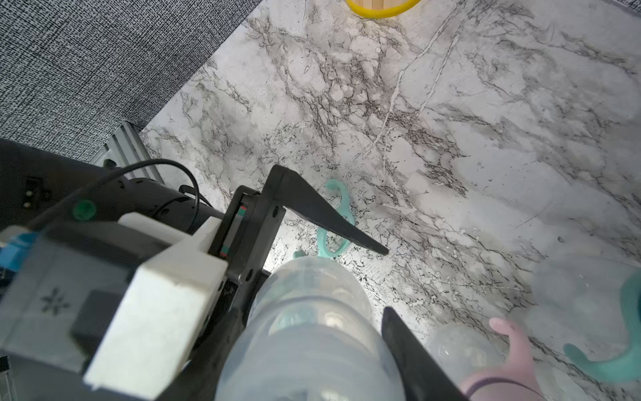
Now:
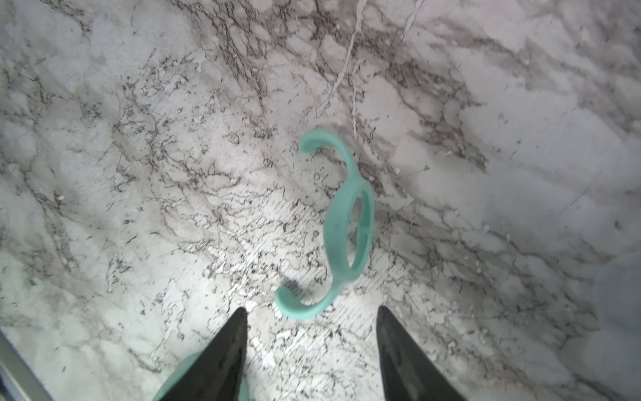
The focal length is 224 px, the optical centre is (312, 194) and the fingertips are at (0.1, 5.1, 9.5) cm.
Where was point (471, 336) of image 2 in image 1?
[447, 294]
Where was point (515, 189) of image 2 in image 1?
[485, 209]
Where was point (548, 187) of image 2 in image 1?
[509, 210]
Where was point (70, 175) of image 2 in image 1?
[237, 182]
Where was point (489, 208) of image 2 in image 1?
[465, 219]
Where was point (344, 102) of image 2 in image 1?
[379, 151]
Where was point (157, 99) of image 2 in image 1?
[279, 146]
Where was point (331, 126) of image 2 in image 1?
[370, 164]
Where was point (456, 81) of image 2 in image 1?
[450, 141]
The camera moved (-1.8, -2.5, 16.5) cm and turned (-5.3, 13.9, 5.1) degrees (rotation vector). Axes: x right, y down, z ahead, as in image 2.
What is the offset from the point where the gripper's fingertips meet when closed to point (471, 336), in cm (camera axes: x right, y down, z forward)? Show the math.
Match in image 1: (447, 294)
Lens distortion: small
Without the rotation = (447, 294) rotated by (5.3, -13.9, -5.1) degrees = (384, 253)
Shift in x = 384 - 471 = -87 px
Pixels from centre = 384 - 312 = 72 px
Depth = (focal length * move right - pixels from centre * move ahead) / shift = (224 * (-1.8) - 72 * 16.5) / (-87) = (-403.2 - 1188) / (-87) = -1591.2 / (-87) = 18.3 cm
Right of the camera ≈ 13.0 cm
Down from the camera ≈ 10.8 cm
Offset = (right, down, depth) - fingertips = (13.0, 10.8, 18.3) - (0.1, 5.1, 9.5) = (12.9, 5.7, 8.8) cm
If I closed now, would that point be between the fingertips? no
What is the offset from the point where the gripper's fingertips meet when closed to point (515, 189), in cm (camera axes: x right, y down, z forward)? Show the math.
Match in image 1: (485, 209)
Lens distortion: small
Without the rotation = (485, 209) rotated by (5.3, -13.9, -5.1) degrees = (411, 176)
Shift in x = 411 - 515 = -104 px
Pixels from centre = 411 - 312 = 99 px
Depth = (focal length * move right - pixels from centre * move ahead) / shift = (224 * (-1.8) - 99 * 16.5) / (-104) = (-403.2 - 1633.5) / (-104) = -2036.7 / (-104) = 19.6 cm
Right of the camera = (x - centre x) * depth / focal length = (515 - 312) * 19.6 / 224 = 17.8 cm
Down from the camera = (y - centre y) * depth / focal length = (189 - 194) * 19.6 / 224 = -0.4 cm
Offset = (right, down, depth) - fingertips = (17.8, -0.4, 19.6) - (0.1, 5.1, 9.5) = (17.7, -5.5, 10.1) cm
If I closed now, would that point be between the fingertips? no
